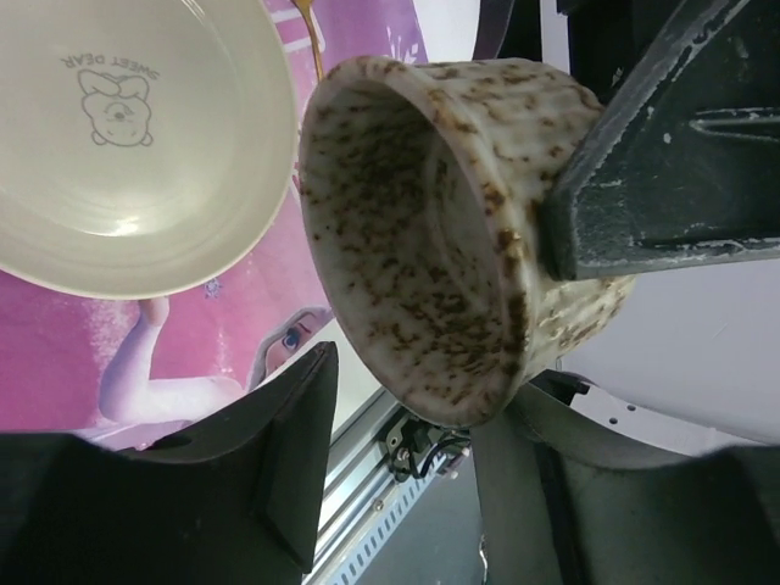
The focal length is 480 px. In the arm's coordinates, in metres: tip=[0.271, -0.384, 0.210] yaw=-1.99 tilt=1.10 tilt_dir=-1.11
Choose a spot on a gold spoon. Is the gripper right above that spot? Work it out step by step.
Gold spoon: at (315, 43)
Where the gripper would land: (145, 305)
Error right in the picture ~ 0.123 m
Error up in the picture ~ 0.174 m
Picture right, in the arm's axes = (cos(yaw), sin(yaw)) = (cos(-1.99), sin(-1.99)) = (-0.407, -0.913)
Picture up, in the arm's axes = (-sin(yaw), cos(yaw)) = (0.913, -0.407)
Move = error right * picture right + error up * picture up = 0.123 * (-0.407, -0.913) + 0.174 * (0.913, -0.407) = (0.109, -0.183) m
Target = tip + move = (0.271, -0.384) + (0.109, -0.183) = (0.380, -0.567) m
Distance to move = sqrt(0.109**2 + (-0.183)**2) = 0.213 m
Lined up (within 0.02 m)? 0.213 >= 0.02, so no
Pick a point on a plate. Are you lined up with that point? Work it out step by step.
Plate: at (150, 124)
Where the gripper would land: (145, 305)
Error right in the picture ~ 0.007 m
Error up in the picture ~ 0.098 m
Picture right, in the arm's axes = (cos(yaw), sin(yaw)) = (cos(-1.99), sin(-1.99)) = (-0.407, -0.913)
Picture up, in the arm's axes = (-sin(yaw), cos(yaw)) = (0.913, -0.407)
Move = error right * picture right + error up * picture up = 0.007 * (-0.407, -0.913) + 0.098 * (0.913, -0.407) = (0.087, -0.046) m
Target = tip + move = (0.271, -0.384) + (0.087, -0.046) = (0.358, -0.430) m
Distance to move = sqrt(0.087**2 + (-0.046)**2) = 0.098 m
Lined up (within 0.02 m)? 0.098 >= 0.02, so no
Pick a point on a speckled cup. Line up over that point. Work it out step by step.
Speckled cup: at (432, 163)
Where the gripper would land: (145, 305)
Error right in the picture ~ -0.009 m, ignoring height (the point only appears right of the landing spot because of the viewpoint)
Error up in the picture ~ 0.055 m
Picture right, in the arm's axes = (cos(yaw), sin(yaw)) = (cos(-1.99), sin(-1.99)) = (-0.407, -0.913)
Picture up, in the arm's axes = (-sin(yaw), cos(yaw)) = (0.913, -0.407)
Move = error right * picture right + error up * picture up = -0.009 * (-0.407, -0.913) + 0.055 * (0.913, -0.407) = (0.054, -0.014) m
Target = tip + move = (0.271, -0.384) + (0.054, -0.014) = (0.325, -0.398) m
Distance to move = sqrt(0.054**2 + (-0.014)**2) = 0.056 m
Lined up already (within 0.02 m)? 0.056 >= 0.02, so no
